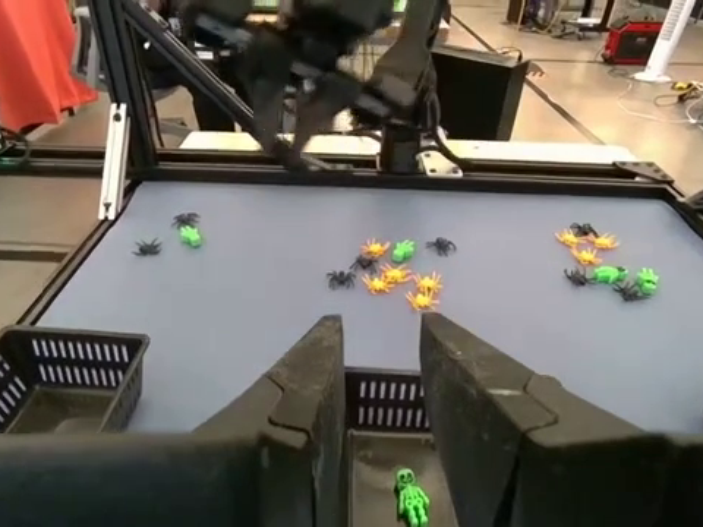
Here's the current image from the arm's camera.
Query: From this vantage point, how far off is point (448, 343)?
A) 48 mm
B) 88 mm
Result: B) 88 mm
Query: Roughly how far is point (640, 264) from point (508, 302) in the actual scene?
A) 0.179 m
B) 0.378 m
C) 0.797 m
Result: A) 0.179 m
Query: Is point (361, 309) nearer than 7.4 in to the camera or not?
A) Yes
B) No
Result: B) No
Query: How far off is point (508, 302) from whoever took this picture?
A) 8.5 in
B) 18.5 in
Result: B) 18.5 in
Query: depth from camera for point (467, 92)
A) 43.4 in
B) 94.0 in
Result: B) 94.0 in
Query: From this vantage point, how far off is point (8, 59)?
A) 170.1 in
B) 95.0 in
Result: B) 95.0 in
